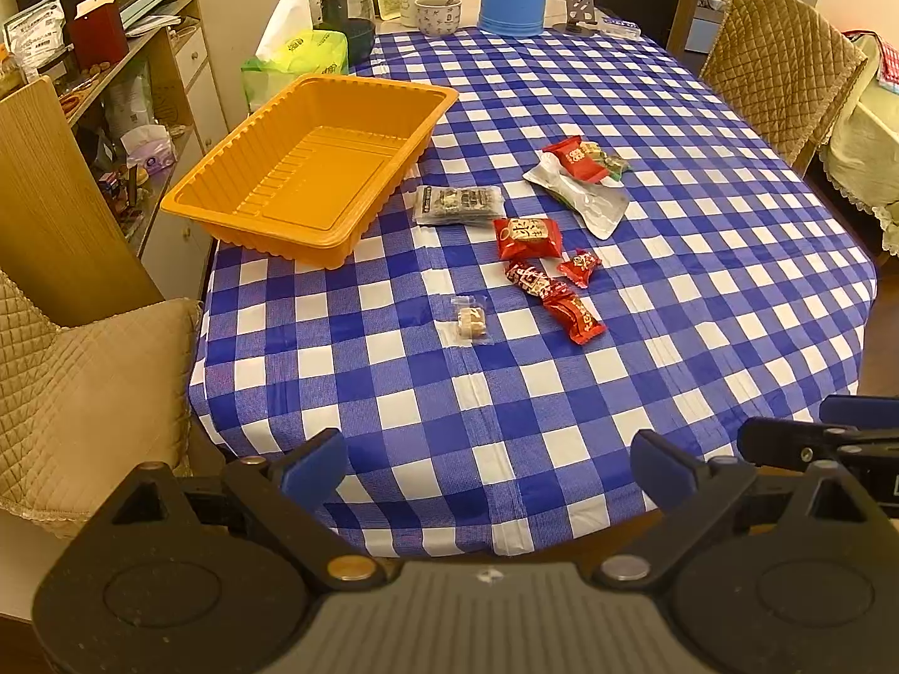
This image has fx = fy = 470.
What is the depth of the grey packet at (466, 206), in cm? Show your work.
Physical size ≈ 8.7 cm
Edges: (412, 205), (504, 207)
Apparent size = √((504 − 412)² + (207 − 205)²) = 92 px
Depth = focal length × physical size / apparent size = 470 × 8.7 / 92 = 44.4 cm
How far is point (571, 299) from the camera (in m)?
0.38
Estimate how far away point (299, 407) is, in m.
0.32
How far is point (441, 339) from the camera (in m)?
0.36
